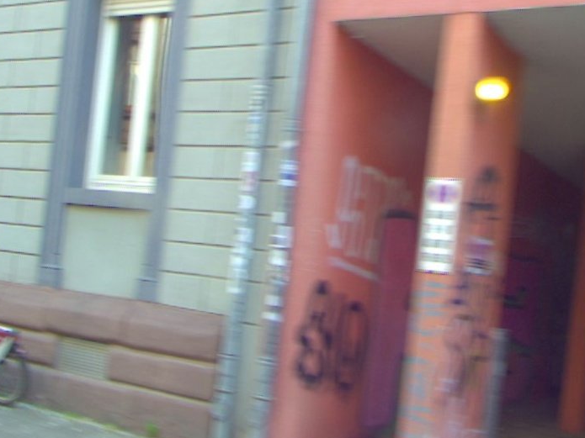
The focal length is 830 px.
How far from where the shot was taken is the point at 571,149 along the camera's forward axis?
930 centimetres

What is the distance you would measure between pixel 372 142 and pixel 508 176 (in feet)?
3.71

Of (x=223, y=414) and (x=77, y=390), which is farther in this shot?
(x=77, y=390)

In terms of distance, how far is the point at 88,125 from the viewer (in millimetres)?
7524

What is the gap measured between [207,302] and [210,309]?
0.22ft

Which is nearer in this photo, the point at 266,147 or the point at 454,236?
the point at 454,236

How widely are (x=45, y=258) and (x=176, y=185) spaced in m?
1.55

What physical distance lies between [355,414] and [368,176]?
1855 millimetres

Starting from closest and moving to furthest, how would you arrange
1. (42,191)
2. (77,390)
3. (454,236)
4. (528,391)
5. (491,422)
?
(454,236) < (491,422) < (77,390) < (42,191) < (528,391)

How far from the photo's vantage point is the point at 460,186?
5.40m

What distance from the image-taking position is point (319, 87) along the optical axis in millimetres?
6041

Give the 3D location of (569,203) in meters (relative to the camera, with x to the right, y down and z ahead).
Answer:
(3.93, -0.19, 11.69)

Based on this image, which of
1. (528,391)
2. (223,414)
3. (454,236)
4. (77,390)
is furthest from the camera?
(528,391)

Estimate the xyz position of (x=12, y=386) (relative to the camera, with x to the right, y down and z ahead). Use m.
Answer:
(-2.45, 1.42, 7.24)

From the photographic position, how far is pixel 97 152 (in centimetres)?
760

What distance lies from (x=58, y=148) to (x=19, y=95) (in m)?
0.75

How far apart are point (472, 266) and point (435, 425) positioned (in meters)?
1.07

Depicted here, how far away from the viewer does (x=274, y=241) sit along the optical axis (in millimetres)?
6076

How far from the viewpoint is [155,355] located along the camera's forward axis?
6518mm

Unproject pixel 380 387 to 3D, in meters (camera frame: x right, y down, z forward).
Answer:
(0.76, 1.39, 6.98)

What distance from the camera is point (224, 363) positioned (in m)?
6.06

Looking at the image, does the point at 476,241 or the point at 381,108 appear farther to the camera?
the point at 381,108

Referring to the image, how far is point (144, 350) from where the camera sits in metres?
6.51
